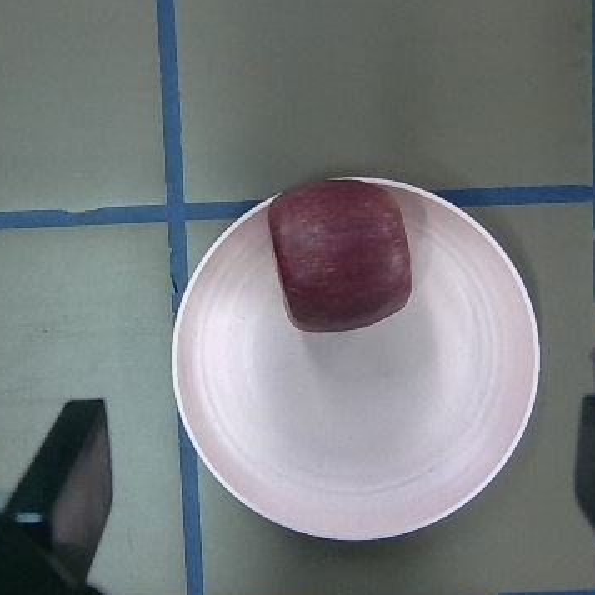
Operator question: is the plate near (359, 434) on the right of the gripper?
yes
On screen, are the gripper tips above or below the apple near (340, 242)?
below
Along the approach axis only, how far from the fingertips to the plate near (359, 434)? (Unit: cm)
26.6 centimetres
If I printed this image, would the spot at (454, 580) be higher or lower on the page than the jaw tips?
lower
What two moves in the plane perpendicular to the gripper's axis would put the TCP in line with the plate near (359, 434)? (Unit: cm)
right by 2.5 centimetres and down by 13.4 centimetres
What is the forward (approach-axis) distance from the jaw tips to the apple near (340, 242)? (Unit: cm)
20.8 centimetres
